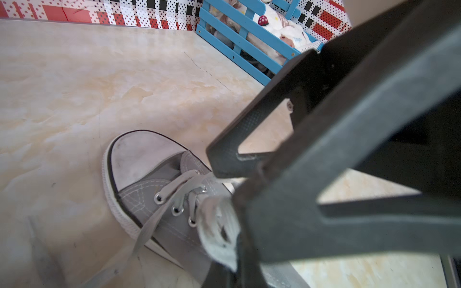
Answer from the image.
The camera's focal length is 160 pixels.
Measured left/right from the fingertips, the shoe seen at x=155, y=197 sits 6.3cm left.
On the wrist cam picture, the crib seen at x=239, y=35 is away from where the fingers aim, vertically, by 12.8cm up.
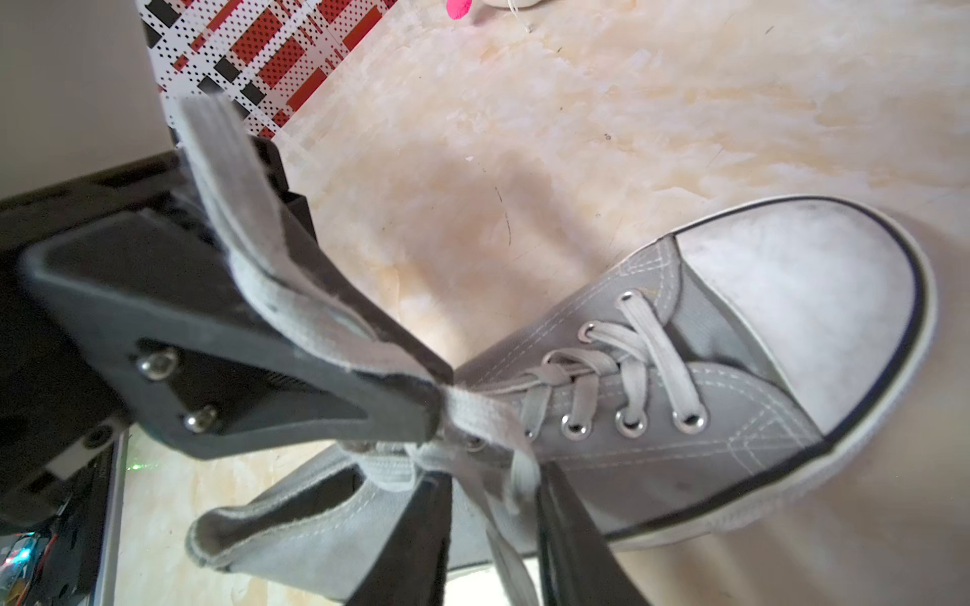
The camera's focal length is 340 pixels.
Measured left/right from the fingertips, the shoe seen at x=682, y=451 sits 5.6cm right.
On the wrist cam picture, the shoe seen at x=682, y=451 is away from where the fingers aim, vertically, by 0.6cm up.
